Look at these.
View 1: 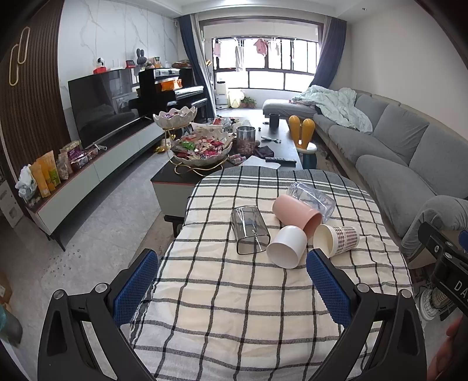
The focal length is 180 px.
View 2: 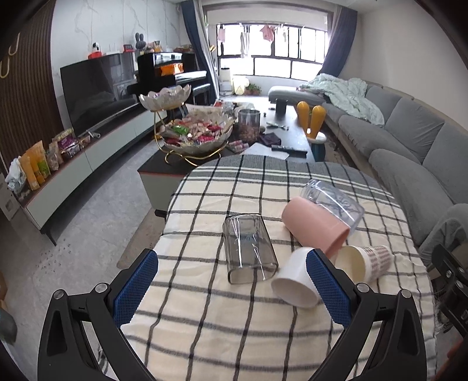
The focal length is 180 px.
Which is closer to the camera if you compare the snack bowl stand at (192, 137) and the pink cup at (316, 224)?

the pink cup

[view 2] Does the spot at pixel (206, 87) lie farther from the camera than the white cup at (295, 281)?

yes

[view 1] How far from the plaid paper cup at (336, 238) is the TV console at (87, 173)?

roughly 158.8 cm

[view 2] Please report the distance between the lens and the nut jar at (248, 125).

roughly 73.8 cm

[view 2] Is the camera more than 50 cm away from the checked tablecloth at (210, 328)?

no

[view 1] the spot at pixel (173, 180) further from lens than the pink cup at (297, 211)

yes

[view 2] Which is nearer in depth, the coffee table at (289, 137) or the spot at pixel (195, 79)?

the coffee table at (289, 137)

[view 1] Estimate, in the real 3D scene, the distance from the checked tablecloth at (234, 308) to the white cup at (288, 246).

roughly 14.0 cm

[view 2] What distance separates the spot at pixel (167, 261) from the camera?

roughly 26.8 cm

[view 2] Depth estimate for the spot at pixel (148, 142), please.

roughly 185.3 cm

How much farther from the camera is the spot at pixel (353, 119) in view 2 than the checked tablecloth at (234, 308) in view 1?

93.2 cm

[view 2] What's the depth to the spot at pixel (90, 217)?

roughly 100.2 cm

